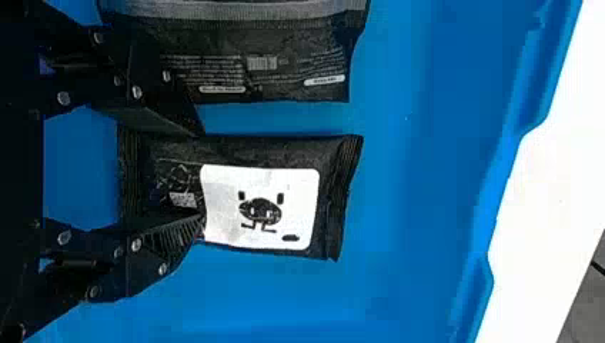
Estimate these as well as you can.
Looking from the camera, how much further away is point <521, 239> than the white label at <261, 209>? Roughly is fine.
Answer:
88mm.
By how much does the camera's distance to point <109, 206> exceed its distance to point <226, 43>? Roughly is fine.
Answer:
39mm.
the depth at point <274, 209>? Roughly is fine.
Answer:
185mm.
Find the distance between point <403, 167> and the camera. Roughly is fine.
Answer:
221mm.
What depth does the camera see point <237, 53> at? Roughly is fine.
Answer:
159mm.
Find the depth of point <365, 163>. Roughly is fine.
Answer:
217mm.
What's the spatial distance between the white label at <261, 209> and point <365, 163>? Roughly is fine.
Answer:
81mm.
